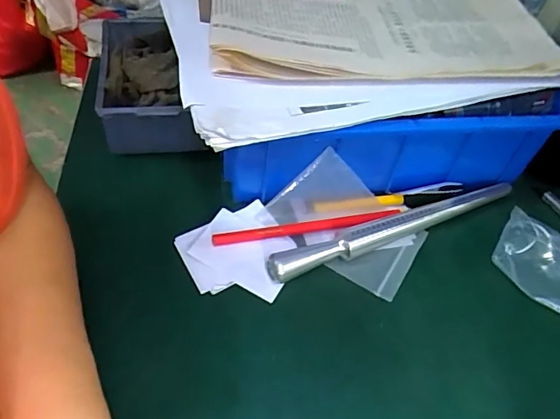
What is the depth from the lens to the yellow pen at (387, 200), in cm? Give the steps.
Edge pixels: (312, 204), (462, 190)
Physical size parallel to the image plane ≈ 12.9 cm
Apparent size = √((462 - 312)² + (204 - 190)²) = 151 px
Focal length ≈ 470 px
Distance from the camera = focal length × physical size / apparent size = 470 × 12.9 / 151 = 40.2 cm
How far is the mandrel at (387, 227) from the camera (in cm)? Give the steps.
Edge pixels: (267, 271), (511, 190)
Physical size parallel to the image plane ≈ 20.7 cm
Apparent size = √((511 - 267)² + (271 - 190)²) = 257 px
Distance from the camera = focal length × physical size / apparent size = 470 × 20.7 / 257 = 37.9 cm
